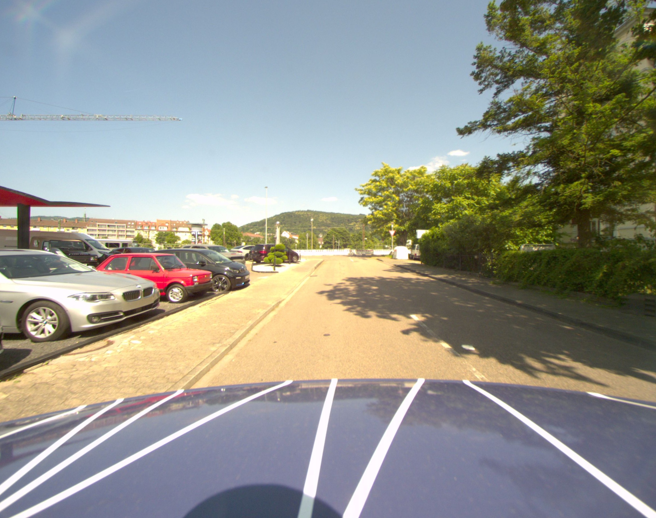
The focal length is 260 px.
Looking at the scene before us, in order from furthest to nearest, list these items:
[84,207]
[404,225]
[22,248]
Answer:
[404,225] > [84,207] > [22,248]

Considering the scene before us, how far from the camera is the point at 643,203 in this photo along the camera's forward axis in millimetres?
7338

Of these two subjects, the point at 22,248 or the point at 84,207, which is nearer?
the point at 22,248

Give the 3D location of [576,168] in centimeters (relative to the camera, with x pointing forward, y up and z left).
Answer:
(941, 343, -951)

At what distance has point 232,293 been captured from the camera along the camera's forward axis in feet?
32.8

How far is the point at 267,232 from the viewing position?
36.6 meters

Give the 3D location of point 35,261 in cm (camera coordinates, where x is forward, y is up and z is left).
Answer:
(520, -5, 571)

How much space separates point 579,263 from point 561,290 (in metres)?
1.11

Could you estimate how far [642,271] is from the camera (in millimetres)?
5737

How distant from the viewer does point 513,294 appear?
28.1ft

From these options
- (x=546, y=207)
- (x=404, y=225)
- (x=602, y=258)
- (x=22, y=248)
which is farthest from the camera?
(x=404, y=225)

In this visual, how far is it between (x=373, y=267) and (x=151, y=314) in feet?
54.5

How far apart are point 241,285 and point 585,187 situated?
40.0ft

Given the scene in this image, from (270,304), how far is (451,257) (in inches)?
525

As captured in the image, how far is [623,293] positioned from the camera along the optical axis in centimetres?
628

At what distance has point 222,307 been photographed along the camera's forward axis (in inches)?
297

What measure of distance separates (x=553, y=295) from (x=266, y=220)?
33188 mm

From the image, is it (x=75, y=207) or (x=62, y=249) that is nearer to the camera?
(x=62, y=249)

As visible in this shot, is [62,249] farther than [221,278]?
Yes

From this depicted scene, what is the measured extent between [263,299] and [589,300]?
9551mm

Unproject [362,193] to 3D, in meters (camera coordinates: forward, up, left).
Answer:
(38.56, 9.99, -5.33)

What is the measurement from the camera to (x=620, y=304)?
6.21m

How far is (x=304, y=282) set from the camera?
12.7 meters
